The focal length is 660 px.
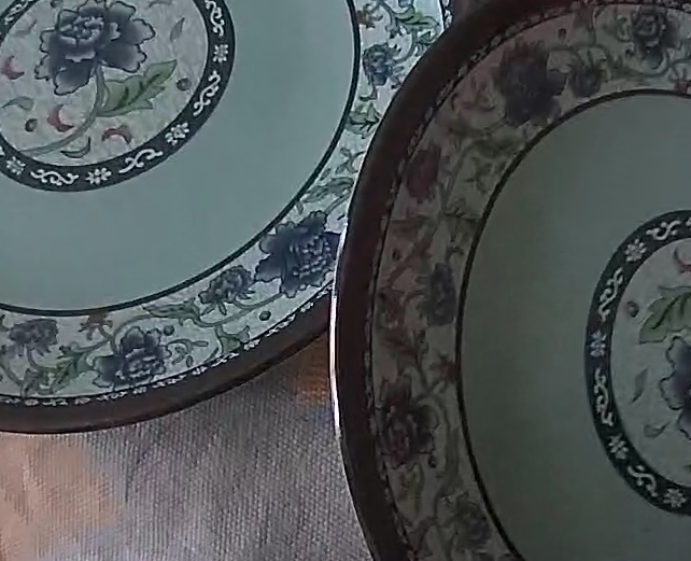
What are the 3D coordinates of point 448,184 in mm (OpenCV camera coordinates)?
(21, -20, 136)

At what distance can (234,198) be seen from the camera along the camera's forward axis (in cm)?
15.6

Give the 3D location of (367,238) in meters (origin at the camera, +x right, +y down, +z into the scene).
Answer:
(0.004, -0.008, 0.122)

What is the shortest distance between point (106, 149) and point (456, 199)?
0.09 meters

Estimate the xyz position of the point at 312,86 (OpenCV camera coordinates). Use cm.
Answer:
(-0.8, -4.9, 16.2)

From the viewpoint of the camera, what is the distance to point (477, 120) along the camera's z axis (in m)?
0.14

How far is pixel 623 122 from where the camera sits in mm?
151

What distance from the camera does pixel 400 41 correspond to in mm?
159

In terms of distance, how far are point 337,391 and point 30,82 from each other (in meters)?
0.12

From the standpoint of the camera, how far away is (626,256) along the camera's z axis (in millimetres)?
149

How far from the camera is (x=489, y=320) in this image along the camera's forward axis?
0.455ft

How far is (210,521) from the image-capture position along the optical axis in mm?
153

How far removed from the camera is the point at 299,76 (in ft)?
0.53

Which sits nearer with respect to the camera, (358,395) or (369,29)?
(358,395)

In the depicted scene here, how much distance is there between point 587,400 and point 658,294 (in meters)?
0.03

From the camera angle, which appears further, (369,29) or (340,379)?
(369,29)

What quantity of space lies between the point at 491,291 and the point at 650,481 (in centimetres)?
6.1

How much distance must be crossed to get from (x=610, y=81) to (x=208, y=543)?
0.15m

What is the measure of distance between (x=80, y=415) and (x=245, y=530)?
1.99 inches

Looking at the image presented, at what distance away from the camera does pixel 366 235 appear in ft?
0.40
